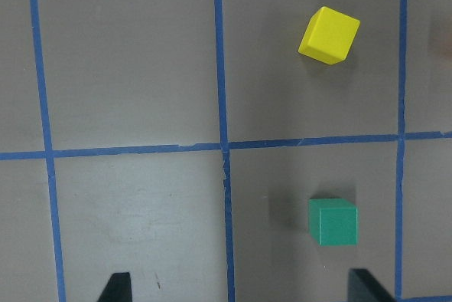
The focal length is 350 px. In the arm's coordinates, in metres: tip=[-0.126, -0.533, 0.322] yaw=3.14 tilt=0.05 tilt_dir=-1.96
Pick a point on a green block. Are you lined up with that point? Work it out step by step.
Green block: pixel (333, 218)
Going straight down, the gripper lands at: (215, 177)
Offset right in the image ≈ 0.146 m
Offset up in the image ≈ -0.049 m
Image right, in the arm's axes = (cos(yaw), sin(yaw)) = (cos(3.14), sin(3.14)) = (-1.000, 0.002)
Image up, in the arm's axes = (-sin(yaw), cos(yaw)) = (-0.002, -1.000)
Move = offset right * image right + offset up * image up = 0.146 * (-1.000, 0.002) + (-0.049) * (-0.002, -1.000) = (-0.146, 0.049) m
Target = tip + move = (-0.126, -0.533) + (-0.146, 0.049) = (-0.272, -0.484) m
Length of the move = sqrt((-0.146)^2 + 0.049^2) = 0.154 m
Lined up (within 0.02 m)? 0.154 >= 0.02, so no
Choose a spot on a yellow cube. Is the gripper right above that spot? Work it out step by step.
Yellow cube: pixel (330, 34)
Going straight down, the gripper lands at: (215, 177)
Offset right in the image ≈ 0.139 m
Offset up in the image ≈ 0.176 m
Image right, in the arm's axes = (cos(yaw), sin(yaw)) = (cos(3.14), sin(3.14)) = (-1.000, 0.002)
Image up, in the arm's axes = (-sin(yaw), cos(yaw)) = (-0.002, -1.000)
Move = offset right * image right + offset up * image up = 0.139 * (-1.000, 0.002) + 0.176 * (-0.002, -1.000) = (-0.139, -0.176) m
Target = tip + move = (-0.126, -0.533) + (-0.139, -0.176) = (-0.265, -0.709) m
Length of the move = sqrt((-0.139)^2 + (-0.176)^2) = 0.224 m
Lined up (within 0.02 m)? 0.224 >= 0.02, so no
